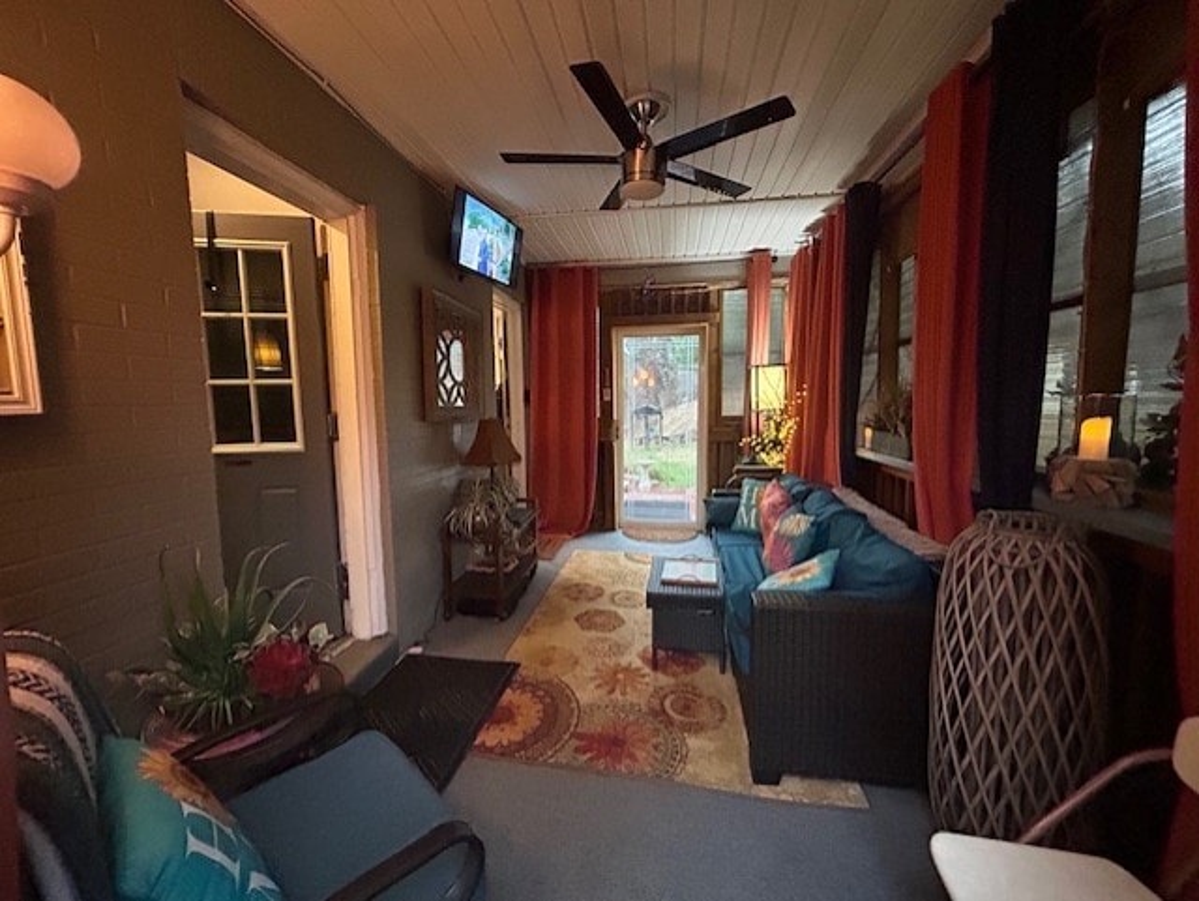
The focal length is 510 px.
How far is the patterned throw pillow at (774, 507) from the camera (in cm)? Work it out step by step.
Edge pixels: (789, 491), (760, 534)
Actual size ≈ 32.5 cm
Size in pixels = √((789 - 760)² + (534 - 491)²) = 52 px
Distance = focal length · actual size / size in pixels = 510 · 32.5 / 52 = 318.8 cm
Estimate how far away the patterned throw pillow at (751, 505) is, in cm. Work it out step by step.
Edge pixels: (756, 478), (744, 532)
Actual size ≈ 39.0 cm
Size in pixels = √((756 - 744)² + (532 - 478)²) = 55 px
Distance = focal length · actual size / size in pixels = 510 · 39.0 / 55 = 361.6 cm
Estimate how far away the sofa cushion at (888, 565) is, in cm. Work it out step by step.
Edge pixels: (835, 574), (933, 573)
Actual size ≈ 34.9 cm
Size in pixels = √((933 - 835)² + (574 - 573)²) = 98 px
Distance = focal length · actual size / size in pixels = 510 · 34.9 / 98 = 181.6 cm
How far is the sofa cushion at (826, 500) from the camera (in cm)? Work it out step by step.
Edge pixels: (802, 504), (845, 504)
Actual size ≈ 24.3 cm
Size in pixels = 845 - 802 = 43 px
Distance = focal length · actual size / size in pixels = 510 · 24.3 / 43 = 288.2 cm
